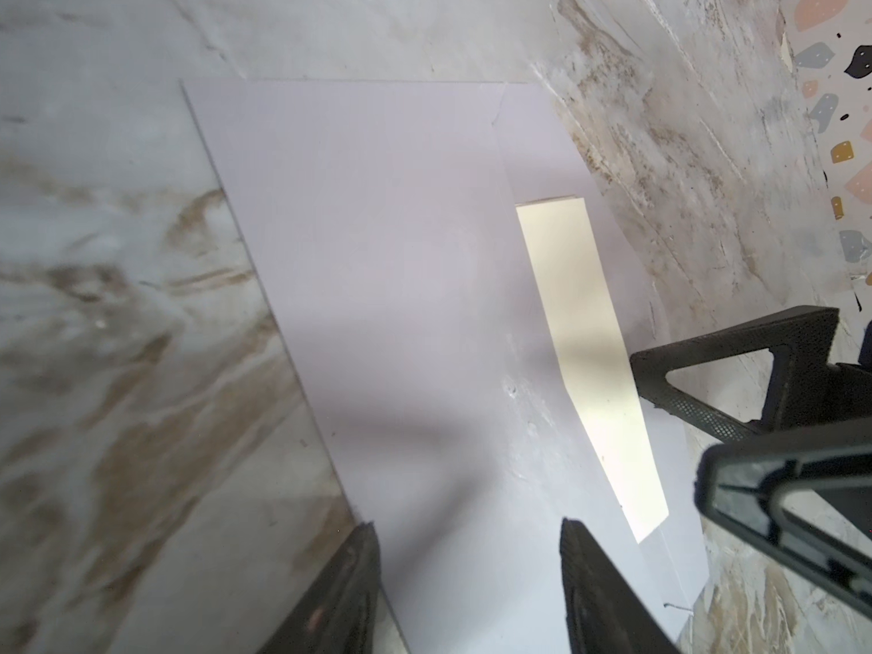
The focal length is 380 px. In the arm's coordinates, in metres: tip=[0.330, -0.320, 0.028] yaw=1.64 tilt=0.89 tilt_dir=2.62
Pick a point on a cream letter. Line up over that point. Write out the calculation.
Cream letter: at (582, 335)
Where the gripper would land: (432, 538)
Offset right in the picture ≈ 0.065 m
Offset up in the picture ≈ 0.061 m
Picture right, in the arm's axes = (cos(yaw), sin(yaw)) = (cos(1.64), sin(1.64)) = (-0.069, 0.998)
Picture up, in the arm's axes = (-sin(yaw), cos(yaw)) = (-0.998, -0.069)
Move = offset right × picture right + offset up × picture up = 0.065 × (-0.069, 0.998) + 0.061 × (-0.998, -0.069) = (-0.065, 0.061) m
Goal = tip + move = (0.330, -0.320) + (-0.065, 0.061) = (0.265, -0.259) m
Length of the move = √((-0.065)² + 0.061²) = 0.089 m
Already lined up (within 0.02 m)? 0.089 ≥ 0.02, so no
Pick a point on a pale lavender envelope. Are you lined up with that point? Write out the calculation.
Pale lavender envelope: at (392, 300)
Where the gripper would land: (432, 538)
Offset right in the picture ≈ -0.016 m
Offset up in the picture ≈ 0.061 m
Picture right, in the arm's axes = (cos(yaw), sin(yaw)) = (cos(1.64), sin(1.64)) = (-0.069, 0.998)
Picture up, in the arm's axes = (-sin(yaw), cos(yaw)) = (-0.998, -0.069)
Move = offset right × picture right + offset up × picture up = -0.016 × (-0.069, 0.998) + 0.061 × (-0.998, -0.069) = (-0.060, -0.020) m
Goal = tip + move = (0.330, -0.320) + (-0.060, -0.020) = (0.270, -0.340) m
Length of the move = √((-0.060)² + (-0.020)²) = 0.063 m
Lined up (within 0.02 m)? 0.063 ≥ 0.02, so no
